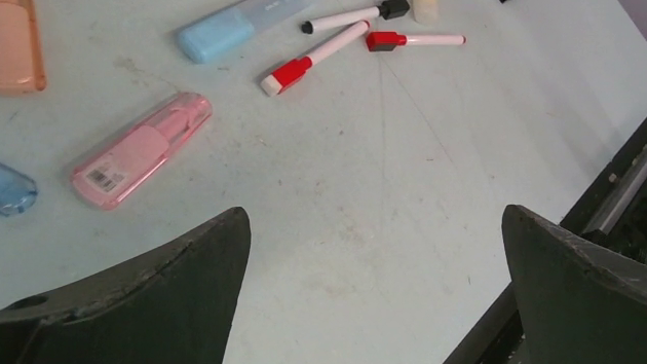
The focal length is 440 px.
How far back from the lens is the red-capped marker at x=383, y=41? Reply in plain English. -> Looking through the camera, the red-capped marker at x=383, y=41 is about 352 mm away.
Okay so which is closer to the fingers, the pink marker at x=111, y=175 or the orange highlighter at x=11, y=75? Reply in plain English. -> If you compare the pink marker at x=111, y=175 and the orange highlighter at x=11, y=75, the one nearest the gripper jaws is the pink marker.
Does the blue highlighter at x=207, y=37 lie closer than 300 mm to the tips of the claw? True or false? -> True
How far should the hand move laterally to line up with the red-capped marker at x=383, y=41? Reply in plain English. -> I need to move sideways to line up with the red-capped marker at x=383, y=41, and the move is 7 mm right.
